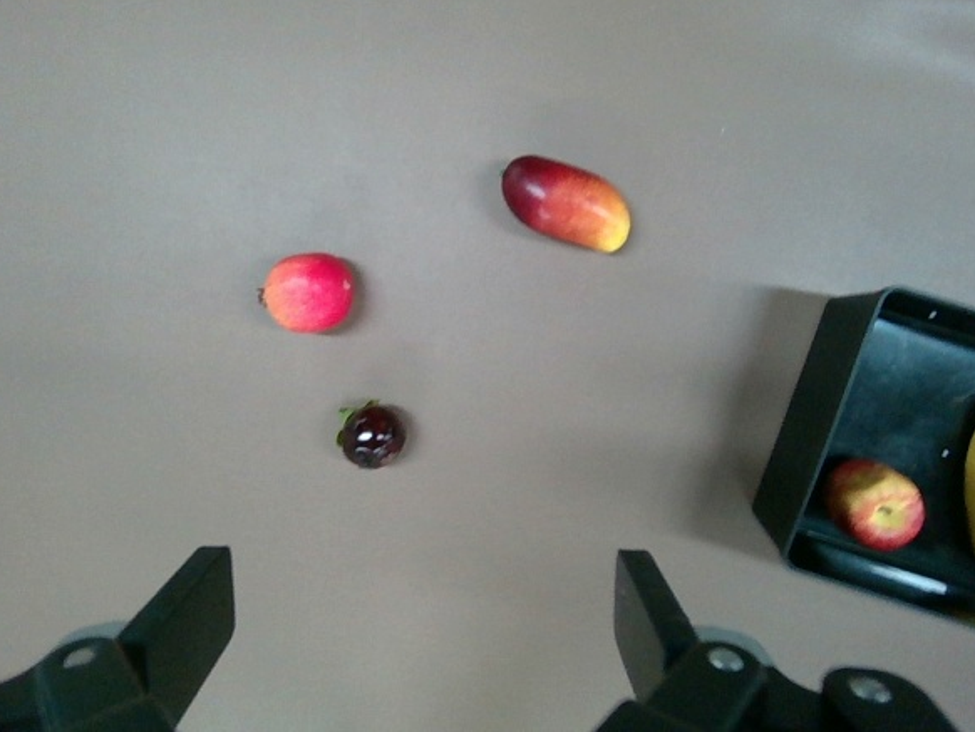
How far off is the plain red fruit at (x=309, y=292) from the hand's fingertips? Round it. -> ~43 centimeters.
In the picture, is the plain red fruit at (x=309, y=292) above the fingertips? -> Yes.
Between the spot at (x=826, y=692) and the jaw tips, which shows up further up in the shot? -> The jaw tips.
